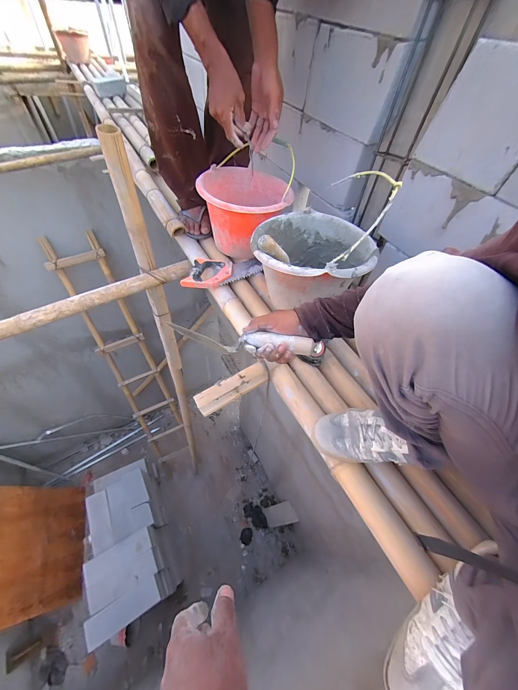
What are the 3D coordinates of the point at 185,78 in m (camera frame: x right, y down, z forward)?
(-0.197, -0.710, 0.688)

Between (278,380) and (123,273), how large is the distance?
6.424 feet

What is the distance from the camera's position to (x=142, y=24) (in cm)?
57.1

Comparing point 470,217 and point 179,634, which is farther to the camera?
point 470,217

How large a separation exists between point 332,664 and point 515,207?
1.67 metres

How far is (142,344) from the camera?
2.38 meters

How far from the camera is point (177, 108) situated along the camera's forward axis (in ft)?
2.32

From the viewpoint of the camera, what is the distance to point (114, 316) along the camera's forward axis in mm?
2462

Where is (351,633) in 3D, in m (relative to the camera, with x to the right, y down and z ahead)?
(0.407, 1.264, 1.130)

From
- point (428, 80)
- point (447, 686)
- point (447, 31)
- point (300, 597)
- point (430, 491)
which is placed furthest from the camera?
point (300, 597)

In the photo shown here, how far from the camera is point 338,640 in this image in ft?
3.78

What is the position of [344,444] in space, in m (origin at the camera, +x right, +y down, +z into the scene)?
(0.164, 0.191, 0.494)

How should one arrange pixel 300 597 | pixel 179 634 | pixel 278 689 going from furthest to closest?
pixel 300 597 > pixel 278 689 > pixel 179 634

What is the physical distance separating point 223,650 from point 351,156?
1102mm

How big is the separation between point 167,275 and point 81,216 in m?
1.44

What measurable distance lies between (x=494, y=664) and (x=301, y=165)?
1.20 meters

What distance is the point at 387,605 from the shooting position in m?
1.11

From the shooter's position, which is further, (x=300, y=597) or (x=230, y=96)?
(x=300, y=597)

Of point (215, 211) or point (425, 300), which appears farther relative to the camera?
point (215, 211)

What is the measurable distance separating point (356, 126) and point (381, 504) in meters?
0.96

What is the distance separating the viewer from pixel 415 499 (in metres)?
0.49

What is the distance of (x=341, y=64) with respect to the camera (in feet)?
2.24

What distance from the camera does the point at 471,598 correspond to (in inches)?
13.17
